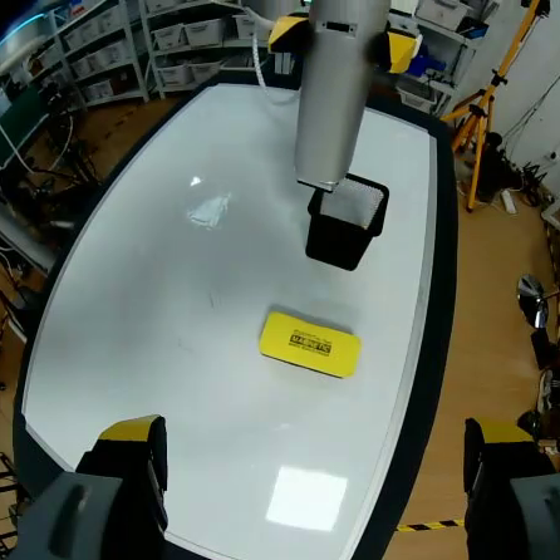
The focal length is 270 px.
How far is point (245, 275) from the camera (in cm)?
33.2
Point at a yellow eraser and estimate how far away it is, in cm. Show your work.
Pixel: (290, 339)
Edges: (262, 331), (357, 360)
Size in the image = √((357 − 262)² + (360 − 331)²) = 99 px
Real size ≈ 11.0 cm
Depth = focal length × real size ÷ size in the image = 270 × 11.0 ÷ 99 = 30.0 cm
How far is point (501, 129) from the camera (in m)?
1.522
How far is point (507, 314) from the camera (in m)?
1.280
